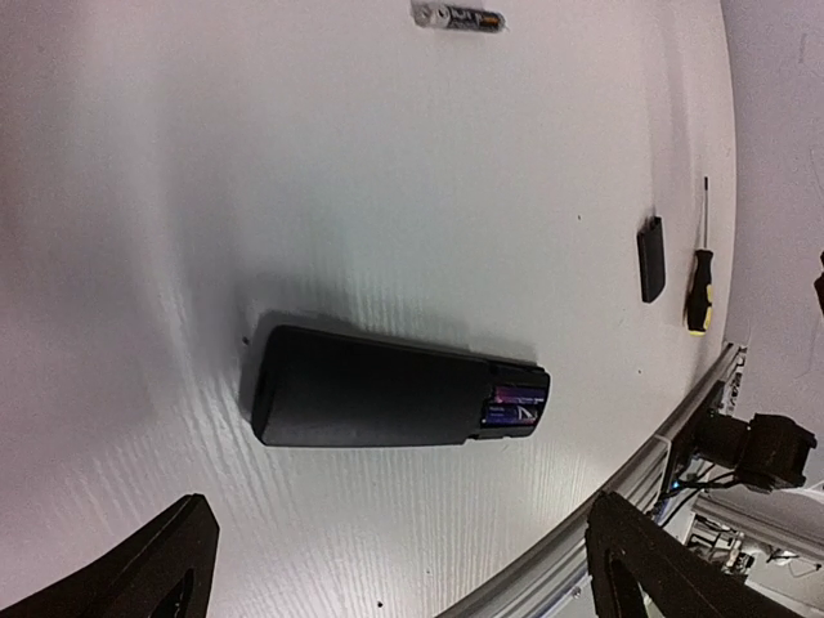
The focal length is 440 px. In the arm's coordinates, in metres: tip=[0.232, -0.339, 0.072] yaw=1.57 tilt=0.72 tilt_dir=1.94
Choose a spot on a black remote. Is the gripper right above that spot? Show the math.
Black remote: pixel (375, 403)
Where the gripper would land: (294, 439)
Error right in the picture ≈ 0.031 m
Error up in the picture ≈ 0.005 m
Picture right, in the arm's axes = (cos(yaw), sin(yaw)) = (cos(1.57), sin(1.57)) = (0.001, 1.000)
Picture up, in the arm's axes = (-sin(yaw), cos(yaw)) = (-1.000, 0.001)
Move = error right · picture right + error up · picture up = 0.031 · (0.001, 1.000) + 0.005 · (-1.000, 0.001) = (-0.005, 0.031) m
Goal = tip + move = (0.232, -0.339) + (-0.005, 0.031) = (0.227, -0.308) m
Length of the move = √((-0.005)² + 0.031²) = 0.031 m
Lined up (within 0.02 m)? 0.031 ≥ 0.02, so no
